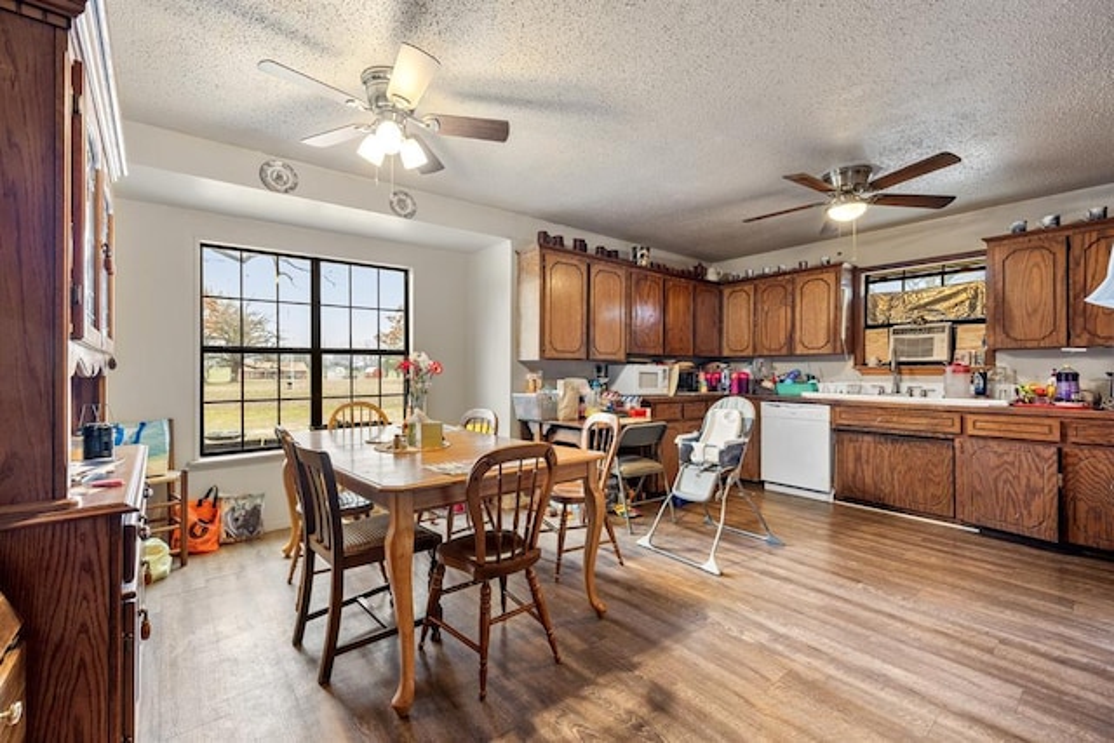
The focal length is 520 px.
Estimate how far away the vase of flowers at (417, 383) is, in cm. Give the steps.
Edge pixels: (422, 351), (422, 414)
Real size: about 33.7 cm
Size in pixels = 414 - 351 = 63 px
Distance = focal length * real size / size in pixels = 520 * 33.7 / 63 = 278.2 cm
